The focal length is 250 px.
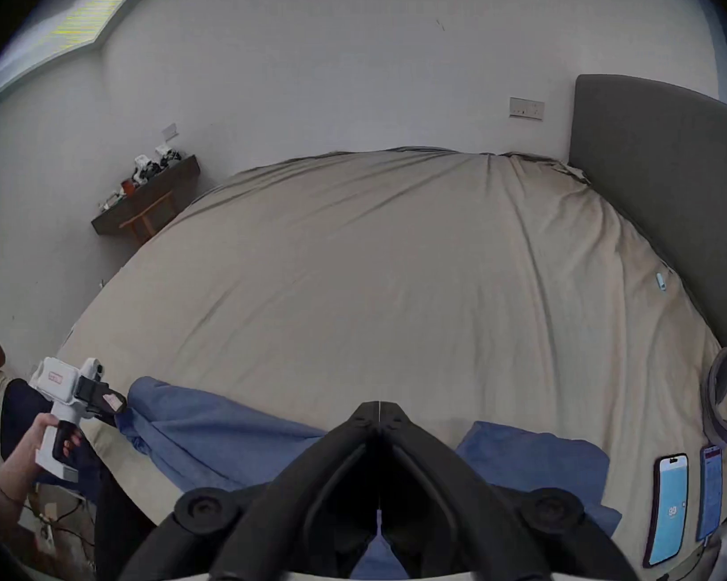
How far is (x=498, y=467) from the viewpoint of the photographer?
0.187 m

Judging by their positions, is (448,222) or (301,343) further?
(448,222)

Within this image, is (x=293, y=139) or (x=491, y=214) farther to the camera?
(x=293, y=139)

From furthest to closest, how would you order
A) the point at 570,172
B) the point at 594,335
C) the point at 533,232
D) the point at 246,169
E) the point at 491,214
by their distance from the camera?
the point at 246,169 > the point at 570,172 > the point at 491,214 > the point at 533,232 > the point at 594,335

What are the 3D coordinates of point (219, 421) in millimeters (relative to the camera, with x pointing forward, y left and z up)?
(282, 202, -176)

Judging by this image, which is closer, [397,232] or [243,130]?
[397,232]

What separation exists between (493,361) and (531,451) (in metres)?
0.129

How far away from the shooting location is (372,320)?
1.244 feet

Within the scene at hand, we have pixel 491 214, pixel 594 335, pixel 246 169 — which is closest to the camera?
pixel 594 335

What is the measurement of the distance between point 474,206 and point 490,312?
0.375m

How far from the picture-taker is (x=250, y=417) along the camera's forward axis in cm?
28.4

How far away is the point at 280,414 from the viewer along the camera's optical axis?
11.25 inches

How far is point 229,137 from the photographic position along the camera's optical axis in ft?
4.149

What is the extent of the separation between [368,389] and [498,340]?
0.191 meters

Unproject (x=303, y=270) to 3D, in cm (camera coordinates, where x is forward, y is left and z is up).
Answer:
(49.9, 12.1, 4.1)

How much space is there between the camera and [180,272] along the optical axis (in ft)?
1.981

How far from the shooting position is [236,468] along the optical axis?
0.763 feet

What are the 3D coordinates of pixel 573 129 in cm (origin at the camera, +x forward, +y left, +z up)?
(76.9, -99.1, 80.1)

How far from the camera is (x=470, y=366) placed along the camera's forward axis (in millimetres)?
295

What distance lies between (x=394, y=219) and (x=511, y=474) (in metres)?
0.556

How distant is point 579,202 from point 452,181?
0.445 metres

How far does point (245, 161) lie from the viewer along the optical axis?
4.505 ft

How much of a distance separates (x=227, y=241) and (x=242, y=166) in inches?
41.53
